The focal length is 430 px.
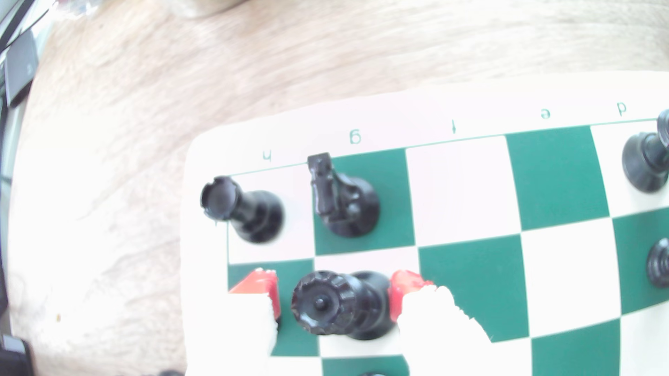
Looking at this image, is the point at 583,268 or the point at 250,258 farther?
the point at 250,258

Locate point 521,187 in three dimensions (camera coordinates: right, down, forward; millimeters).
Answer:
(60, -3, 143)

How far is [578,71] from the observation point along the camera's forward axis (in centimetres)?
14.8

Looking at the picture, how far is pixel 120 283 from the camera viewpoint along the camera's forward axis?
179mm

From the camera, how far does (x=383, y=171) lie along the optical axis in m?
0.158

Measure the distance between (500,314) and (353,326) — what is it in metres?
0.055

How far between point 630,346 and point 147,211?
216 mm

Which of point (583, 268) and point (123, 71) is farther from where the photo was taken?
point (123, 71)

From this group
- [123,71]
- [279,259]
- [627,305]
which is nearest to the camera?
[627,305]

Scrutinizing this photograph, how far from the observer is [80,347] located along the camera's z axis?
0.583 ft

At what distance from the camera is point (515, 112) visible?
151mm

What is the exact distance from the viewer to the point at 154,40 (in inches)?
8.44

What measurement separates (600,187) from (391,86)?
9.2 centimetres

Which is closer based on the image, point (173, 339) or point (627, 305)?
point (627, 305)

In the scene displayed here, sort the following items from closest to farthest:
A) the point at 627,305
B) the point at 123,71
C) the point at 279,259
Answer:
1. the point at 627,305
2. the point at 279,259
3. the point at 123,71

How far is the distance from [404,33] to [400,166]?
0.201 feet

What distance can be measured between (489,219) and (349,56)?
8.9cm

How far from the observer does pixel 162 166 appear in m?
0.187

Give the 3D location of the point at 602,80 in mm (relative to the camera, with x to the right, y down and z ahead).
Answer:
(105, -49, 144)

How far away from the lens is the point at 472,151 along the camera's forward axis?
0.151 meters

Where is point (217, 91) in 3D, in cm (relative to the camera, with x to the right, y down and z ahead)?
(-6.3, -5.0, 18.9)

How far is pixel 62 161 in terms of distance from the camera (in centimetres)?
21.5

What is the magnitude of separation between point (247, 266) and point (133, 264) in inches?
2.56
